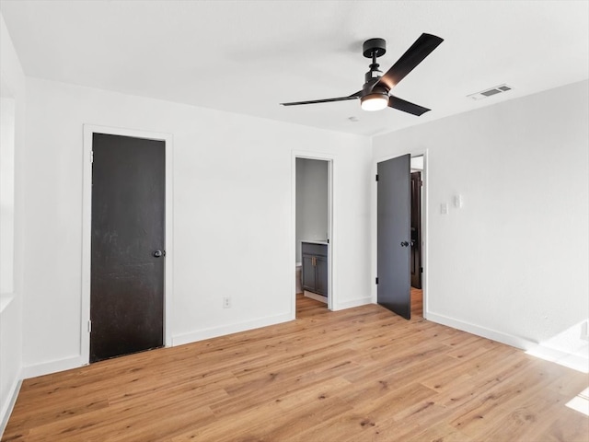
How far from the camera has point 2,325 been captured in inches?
81.9

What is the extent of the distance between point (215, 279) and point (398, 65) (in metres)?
2.67

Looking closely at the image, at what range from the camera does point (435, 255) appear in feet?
13.3

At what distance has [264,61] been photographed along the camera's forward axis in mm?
2533

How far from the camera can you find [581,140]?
2881 mm

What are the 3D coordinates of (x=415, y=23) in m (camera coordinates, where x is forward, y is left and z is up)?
(2.05, -0.73, 1.20)

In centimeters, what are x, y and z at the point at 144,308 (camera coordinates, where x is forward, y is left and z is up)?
(324, 143, -84)

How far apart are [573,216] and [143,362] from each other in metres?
3.96

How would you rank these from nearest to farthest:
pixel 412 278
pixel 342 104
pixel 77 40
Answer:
pixel 77 40 → pixel 342 104 → pixel 412 278

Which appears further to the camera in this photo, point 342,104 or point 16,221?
point 342,104

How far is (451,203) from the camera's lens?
3.90 metres

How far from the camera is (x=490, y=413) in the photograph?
7.11ft

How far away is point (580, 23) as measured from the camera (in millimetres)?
2037

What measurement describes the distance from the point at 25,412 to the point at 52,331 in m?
0.73

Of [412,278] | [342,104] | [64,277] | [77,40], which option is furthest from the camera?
[412,278]

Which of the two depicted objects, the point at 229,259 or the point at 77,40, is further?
the point at 229,259

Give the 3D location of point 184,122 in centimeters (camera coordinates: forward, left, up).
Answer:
(343, 111, 100)

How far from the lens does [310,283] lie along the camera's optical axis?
529cm

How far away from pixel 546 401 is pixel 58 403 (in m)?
3.34

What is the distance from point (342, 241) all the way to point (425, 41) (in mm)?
3174

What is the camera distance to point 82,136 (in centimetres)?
294

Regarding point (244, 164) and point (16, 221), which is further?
point (244, 164)

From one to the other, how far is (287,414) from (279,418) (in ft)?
0.21
